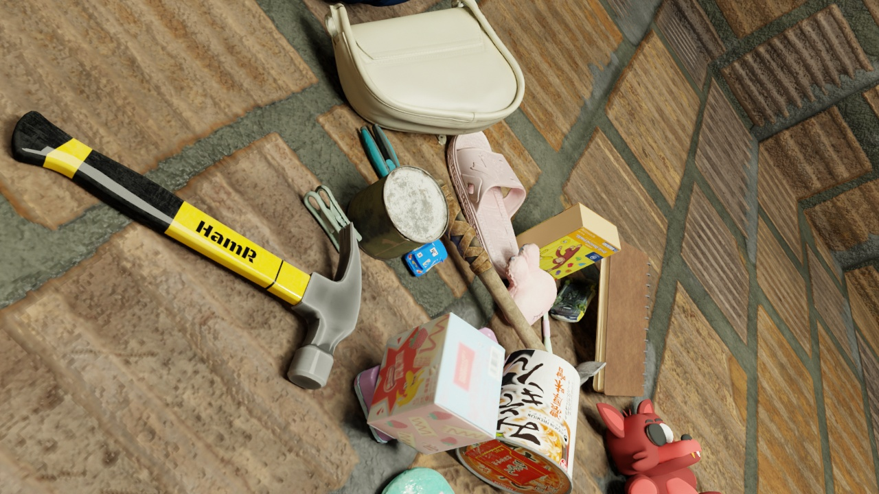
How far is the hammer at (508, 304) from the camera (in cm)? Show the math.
Edges: (440, 182), (602, 368)
Physical size across the view ≈ 30.7 cm
Apparent size = √((602 − 440)² + (368 − 182)²) = 247 px
Focal length ≈ 630 px
Depth = focal length × physical size / apparent size = 630 × 30.7 / 247 = 78.3 cm
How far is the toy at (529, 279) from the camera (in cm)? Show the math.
Edges: (516, 254), (545, 313)
Physical size across the view ≈ 8.8 cm
Apparent size = √((545 − 516)² + (313 − 254)²) = 66 px
Depth = focal length × physical size / apparent size = 630 × 8.8 / 66 = 84.0 cm
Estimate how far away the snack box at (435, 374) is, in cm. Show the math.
Edges: (439, 316), (439, 452)
Physical size across the view ≈ 12.6 cm
Apparent size = 452 − 316 = 136 px
Depth = focal length × physical size / apparent size = 630 × 12.6 / 136 = 58.4 cm
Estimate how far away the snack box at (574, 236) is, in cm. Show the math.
Edges: (540, 266), (616, 226)
Physical size across the view ≈ 12.4 cm
Apparent size = √((616 − 540)² + (266 − 226)²) = 86 px
Depth = focal length × physical size / apparent size = 630 × 12.4 / 86 = 90.8 cm
